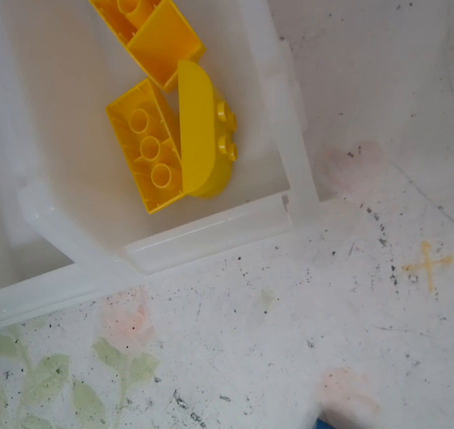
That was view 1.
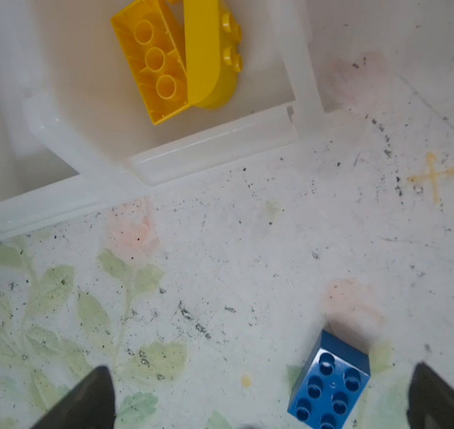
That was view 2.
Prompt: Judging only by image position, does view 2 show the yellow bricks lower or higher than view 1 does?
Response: higher

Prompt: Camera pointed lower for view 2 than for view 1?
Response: yes

